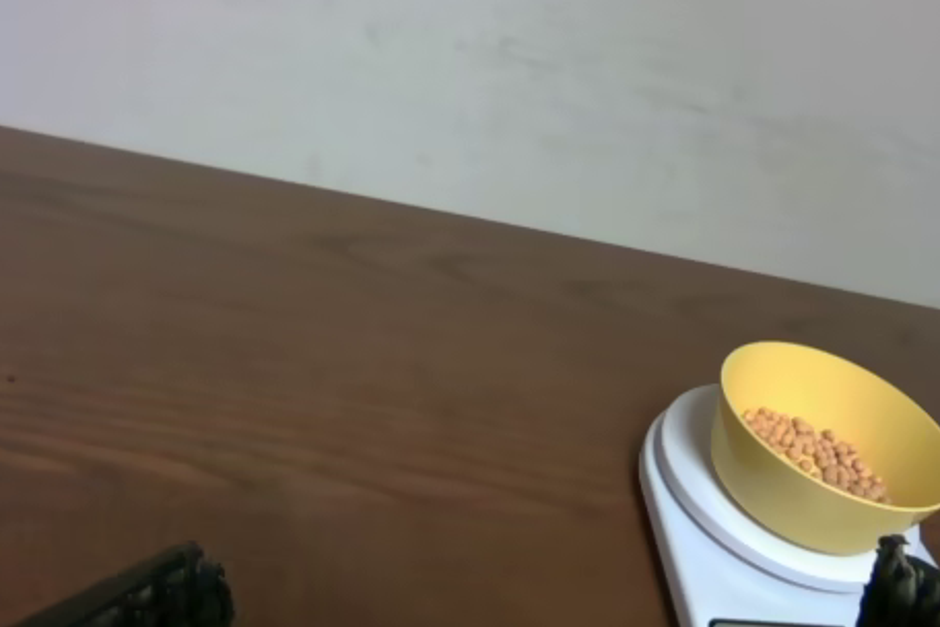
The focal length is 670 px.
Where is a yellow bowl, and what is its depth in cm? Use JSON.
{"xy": [782, 376], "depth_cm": 36.9}
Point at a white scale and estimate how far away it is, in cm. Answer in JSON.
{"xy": [767, 595], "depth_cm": 29.4}
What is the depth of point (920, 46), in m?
0.567
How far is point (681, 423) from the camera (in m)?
0.355
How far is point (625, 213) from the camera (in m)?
0.623
